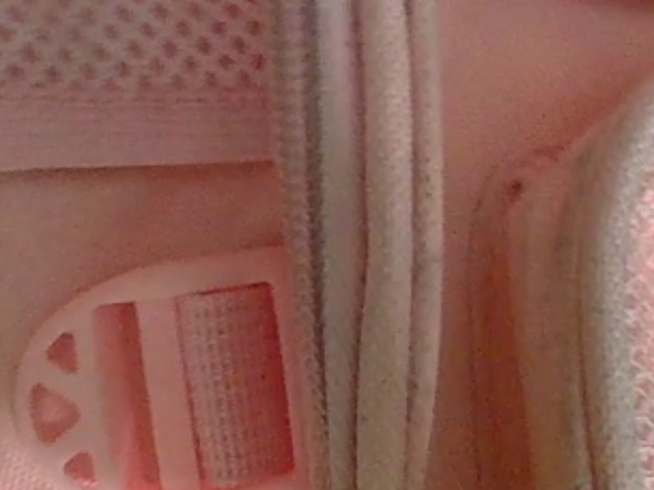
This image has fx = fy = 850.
the spot at (487,166) camera distance ... 106 millimetres
the spot at (183,69) camera depth ... 102 millimetres
viewer distance to the spot at (61,454) ... 99 millimetres
the spot at (558,476) camera depth ... 88 millimetres
the spot at (384,460) camera range ... 83 millimetres
